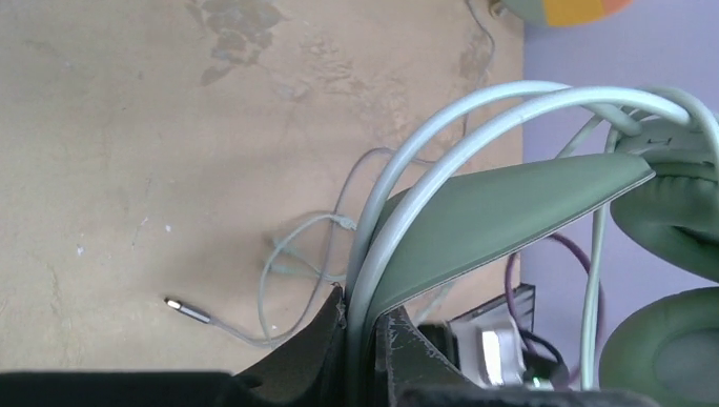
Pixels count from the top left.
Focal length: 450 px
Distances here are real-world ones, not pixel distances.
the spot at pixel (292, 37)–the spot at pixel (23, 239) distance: 31 centimetres
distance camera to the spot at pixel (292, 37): 50 centimetres
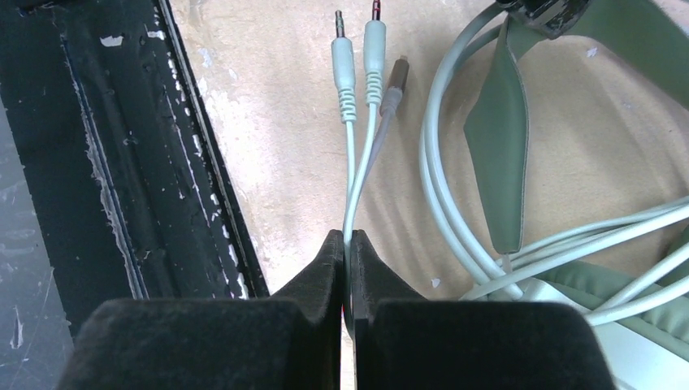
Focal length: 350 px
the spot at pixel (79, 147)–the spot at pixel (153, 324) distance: 24 centimetres
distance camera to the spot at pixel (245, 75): 22 centimetres
